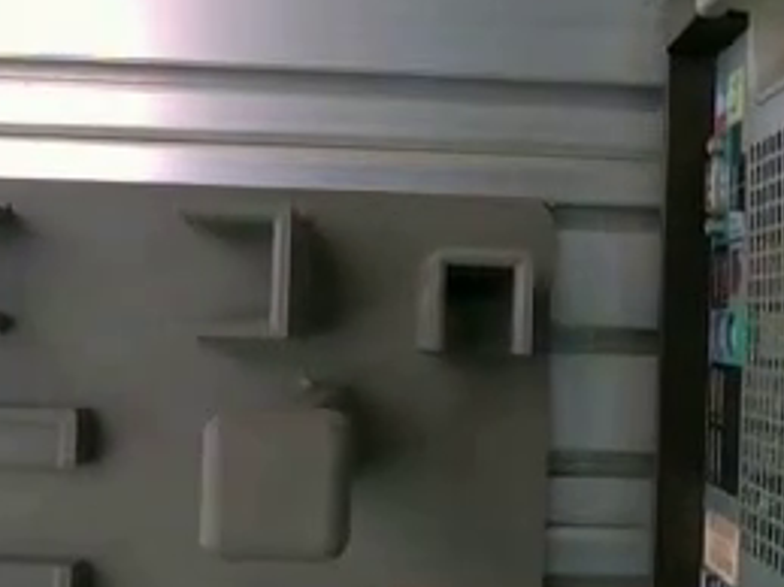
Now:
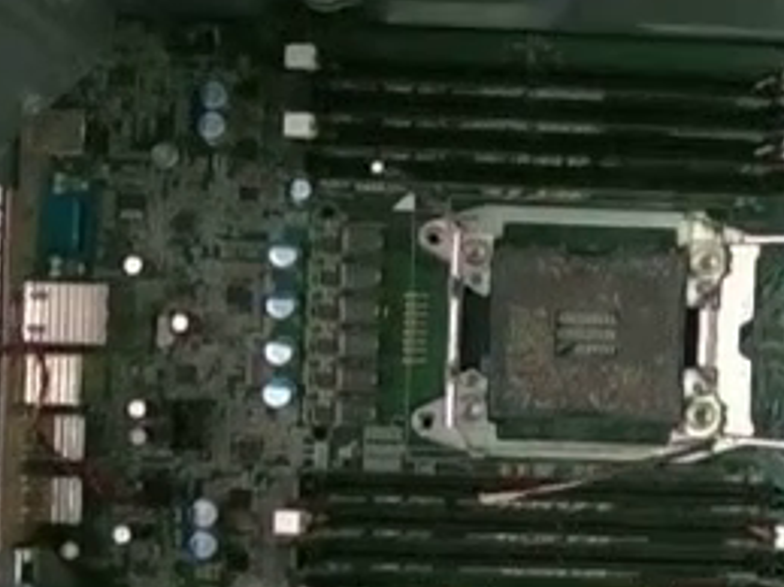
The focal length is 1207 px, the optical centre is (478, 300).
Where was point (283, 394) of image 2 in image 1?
out of view
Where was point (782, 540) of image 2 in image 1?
out of view
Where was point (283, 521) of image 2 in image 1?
out of view
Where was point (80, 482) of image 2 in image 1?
out of view
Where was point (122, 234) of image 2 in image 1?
out of view
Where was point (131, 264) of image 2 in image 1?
out of view
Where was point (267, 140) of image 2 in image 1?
out of view
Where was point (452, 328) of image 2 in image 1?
out of view
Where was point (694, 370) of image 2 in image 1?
out of view
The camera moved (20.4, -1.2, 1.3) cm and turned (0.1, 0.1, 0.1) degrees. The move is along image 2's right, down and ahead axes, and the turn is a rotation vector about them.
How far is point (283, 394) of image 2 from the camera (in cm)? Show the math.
Match in image 1: out of view, so can't triangulate
Depth ≈ 35.3 cm
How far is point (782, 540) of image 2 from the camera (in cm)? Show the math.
Match in image 1: out of view, so can't triangulate
Depth ≈ 35.0 cm
